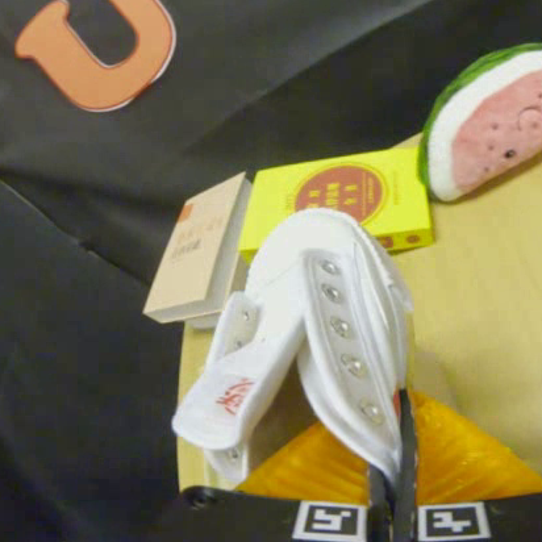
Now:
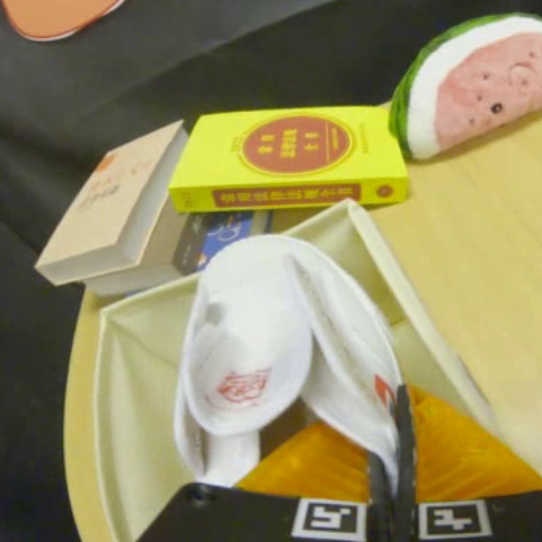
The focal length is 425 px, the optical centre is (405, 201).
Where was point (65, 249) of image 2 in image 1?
[164, 299]
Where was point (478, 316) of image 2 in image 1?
[480, 351]
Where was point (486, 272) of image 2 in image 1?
[491, 313]
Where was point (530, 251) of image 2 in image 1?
[530, 295]
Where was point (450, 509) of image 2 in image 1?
on the gripper
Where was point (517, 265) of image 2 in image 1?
[517, 307]
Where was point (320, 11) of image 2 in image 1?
[349, 49]
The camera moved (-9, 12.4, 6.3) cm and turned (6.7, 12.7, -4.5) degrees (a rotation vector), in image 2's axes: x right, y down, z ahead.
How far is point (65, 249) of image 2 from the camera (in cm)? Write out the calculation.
Same point in image 1: (164, 299)
Lens distortion: too large to triangulate
Depth: about 37.4 cm
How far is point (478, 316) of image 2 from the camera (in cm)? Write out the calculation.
Same point in image 1: (480, 351)
Lens distortion: too large to triangulate
Depth: about 34.2 cm
